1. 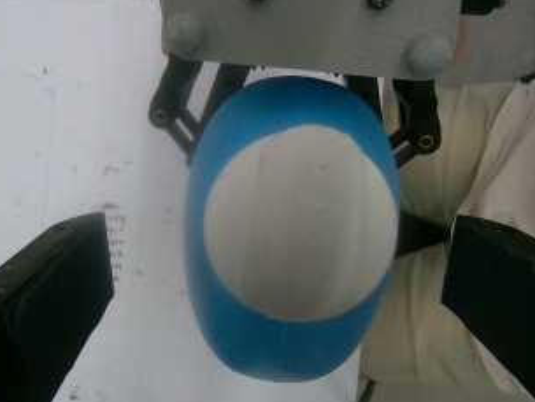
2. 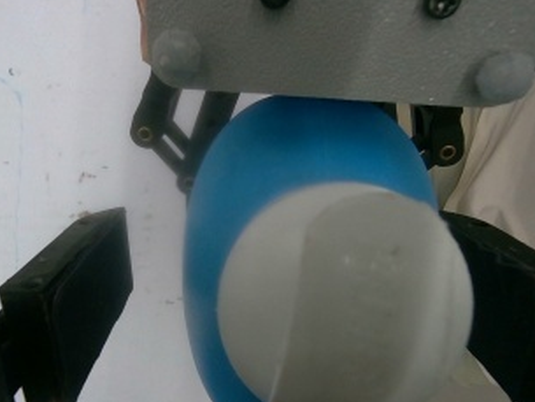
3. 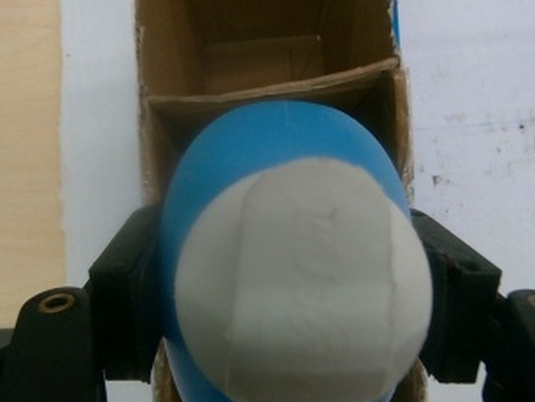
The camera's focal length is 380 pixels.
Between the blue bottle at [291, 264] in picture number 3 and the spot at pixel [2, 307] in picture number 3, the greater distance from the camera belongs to the spot at pixel [2, 307] in picture number 3.
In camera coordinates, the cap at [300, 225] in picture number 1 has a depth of 2.9 inches.
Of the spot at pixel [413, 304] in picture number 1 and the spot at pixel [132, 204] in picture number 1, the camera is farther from the spot at pixel [413, 304] in picture number 1.
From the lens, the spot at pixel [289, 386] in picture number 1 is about 13.5 inches away.
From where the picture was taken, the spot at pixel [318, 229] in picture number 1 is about 2.9 inches away.
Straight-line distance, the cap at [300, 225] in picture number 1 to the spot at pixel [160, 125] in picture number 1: 3.4 inches.
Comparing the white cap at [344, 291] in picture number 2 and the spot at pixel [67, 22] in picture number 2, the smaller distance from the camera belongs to the white cap at [344, 291] in picture number 2.
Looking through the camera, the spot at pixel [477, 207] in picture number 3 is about 11.9 inches away.
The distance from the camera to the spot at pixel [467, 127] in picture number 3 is 12.0 inches.
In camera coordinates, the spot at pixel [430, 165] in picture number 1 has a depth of 18.9 inches.
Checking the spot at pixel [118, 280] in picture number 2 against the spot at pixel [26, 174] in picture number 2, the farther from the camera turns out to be the spot at pixel [26, 174] in picture number 2.
